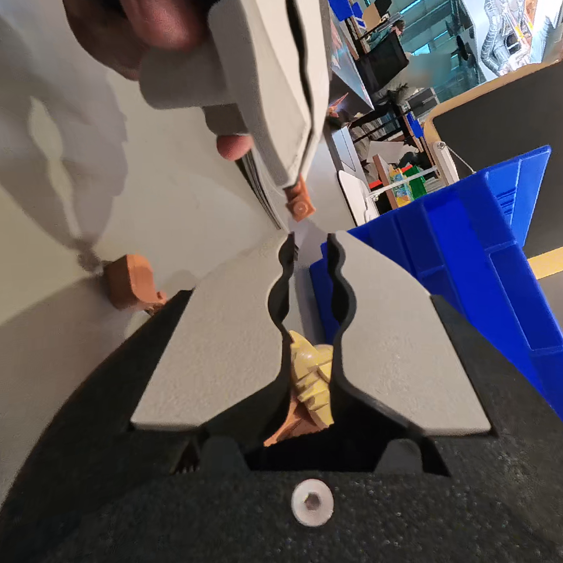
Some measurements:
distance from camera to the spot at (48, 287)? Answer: 0.155 m from the camera.
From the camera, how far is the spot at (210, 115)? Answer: Depth: 0.161 m.
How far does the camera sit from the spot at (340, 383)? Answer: The camera is 0.073 m from the spot at (340, 383).
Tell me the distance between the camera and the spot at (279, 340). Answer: Roughly 0.082 m.
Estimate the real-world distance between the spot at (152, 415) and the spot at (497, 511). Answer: approx 0.058 m
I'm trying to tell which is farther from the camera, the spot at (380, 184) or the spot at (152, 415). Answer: the spot at (380, 184)
